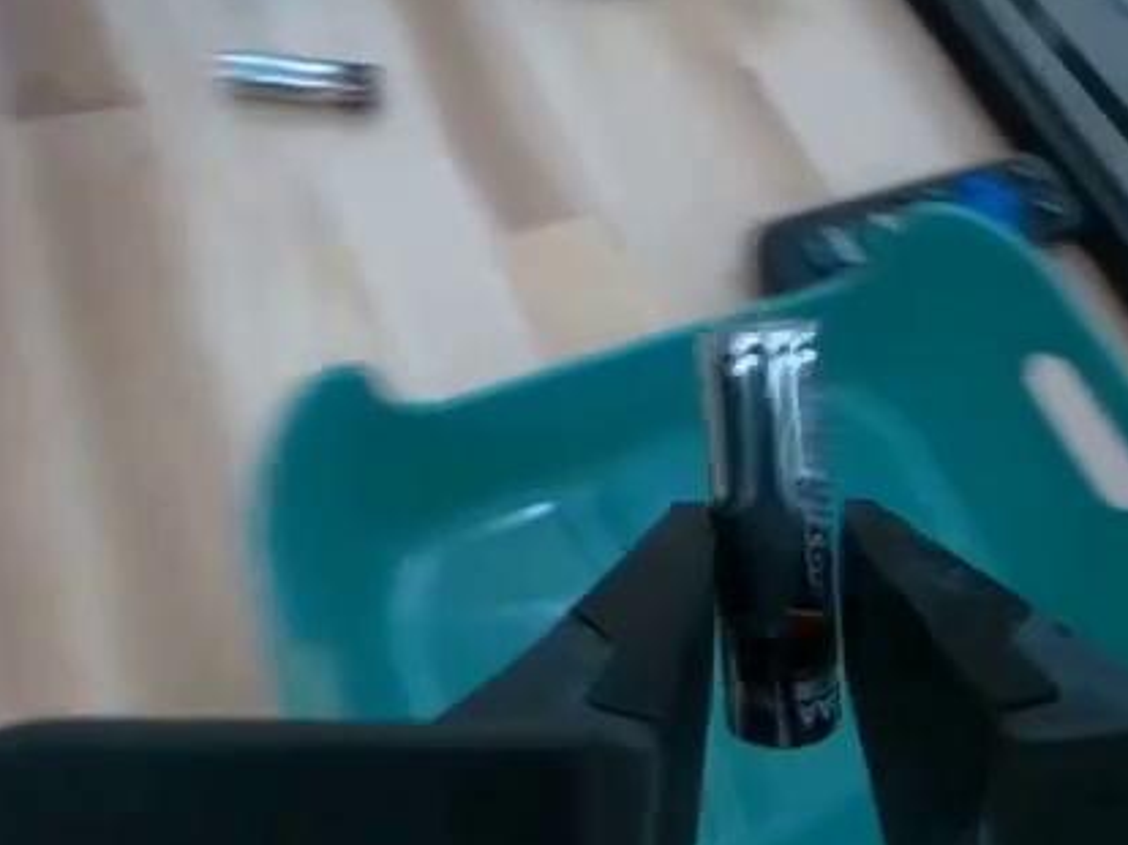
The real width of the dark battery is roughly 0.5 in.
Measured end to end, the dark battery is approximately 1.9 in.
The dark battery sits 3.7 in from the camera.
